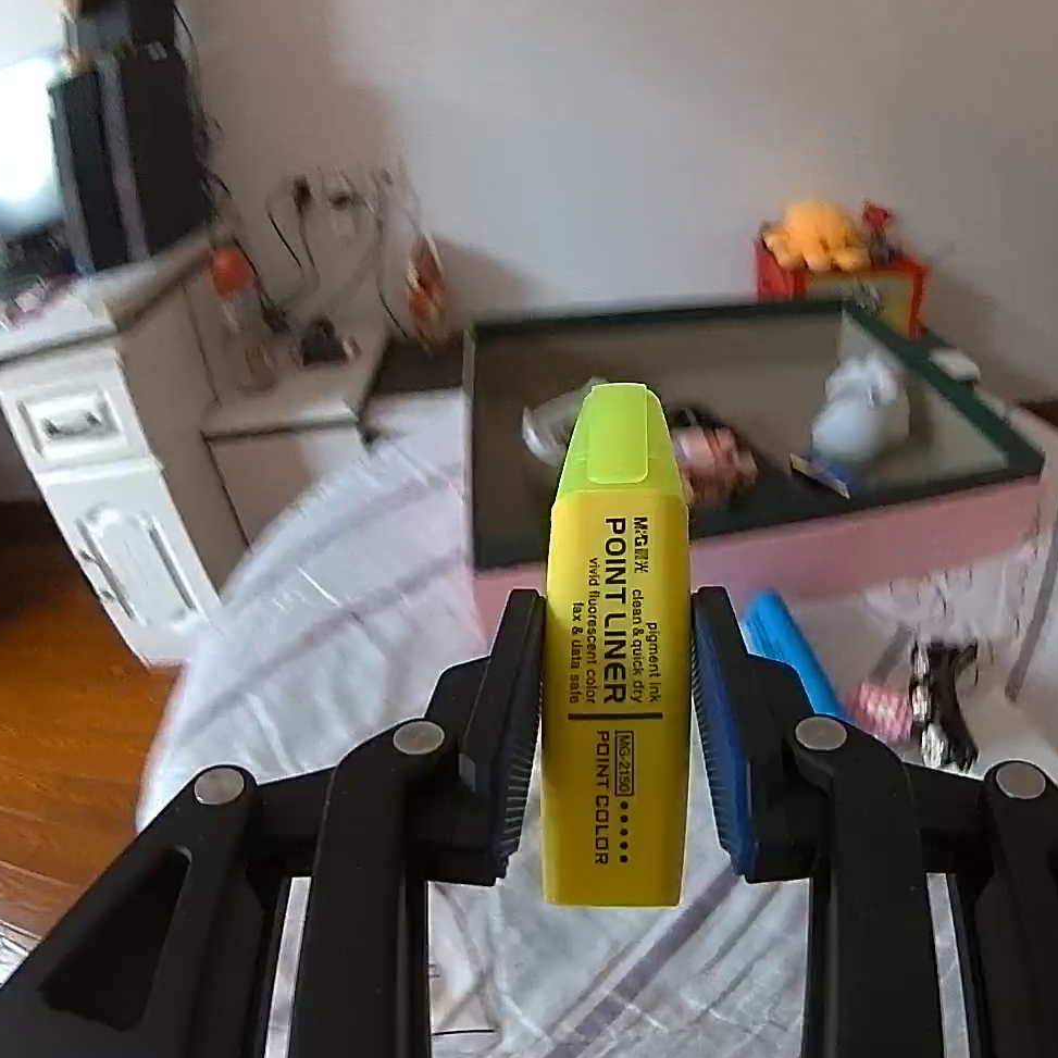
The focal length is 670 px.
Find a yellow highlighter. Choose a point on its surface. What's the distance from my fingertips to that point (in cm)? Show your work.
Where the fingertips would meet: at (609, 612), depth ≈ 13.1 cm
Yellow highlighter: at (617, 660), depth ≈ 10.3 cm
Forward = object depth − fingertip depth = 10.3 − 13.1 = -2.8 cm
Right of the fingertips ≈ 0.1 cm
Down from the fingertips ≈ 0.1 cm
Straight-line distance = √(forward² + right² + down²) = √((-2.8)² + 0.1² + 0.1²) = 2.8 cm
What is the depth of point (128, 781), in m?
0.830
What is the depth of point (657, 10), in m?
1.115
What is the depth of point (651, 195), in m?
1.303
